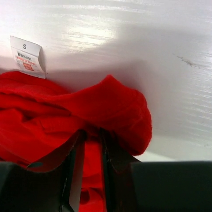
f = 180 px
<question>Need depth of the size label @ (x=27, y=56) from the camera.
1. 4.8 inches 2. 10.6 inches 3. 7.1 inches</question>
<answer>1</answer>
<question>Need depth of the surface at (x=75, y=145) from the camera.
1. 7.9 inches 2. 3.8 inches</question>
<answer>2</answer>
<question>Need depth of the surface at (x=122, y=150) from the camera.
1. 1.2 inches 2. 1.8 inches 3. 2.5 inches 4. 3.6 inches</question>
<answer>4</answer>
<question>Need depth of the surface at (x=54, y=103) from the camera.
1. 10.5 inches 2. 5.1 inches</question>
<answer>2</answer>
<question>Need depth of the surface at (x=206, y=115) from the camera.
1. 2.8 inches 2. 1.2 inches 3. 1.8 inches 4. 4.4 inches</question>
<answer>4</answer>
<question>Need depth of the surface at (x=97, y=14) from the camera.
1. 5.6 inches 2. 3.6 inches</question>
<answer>2</answer>
